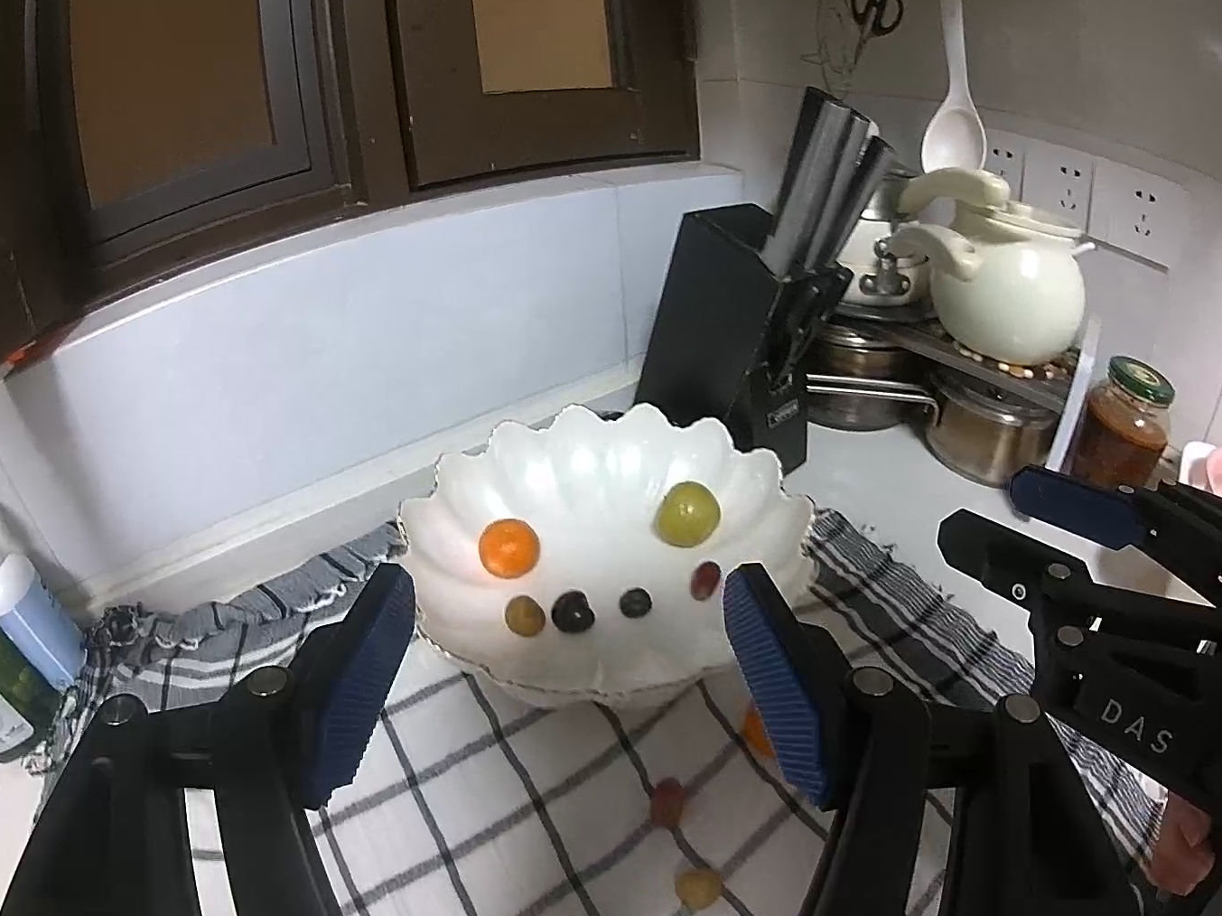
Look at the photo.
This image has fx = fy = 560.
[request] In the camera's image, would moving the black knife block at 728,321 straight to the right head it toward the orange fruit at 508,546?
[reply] No.
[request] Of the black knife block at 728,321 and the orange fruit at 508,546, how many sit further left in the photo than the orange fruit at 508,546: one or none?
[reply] None.
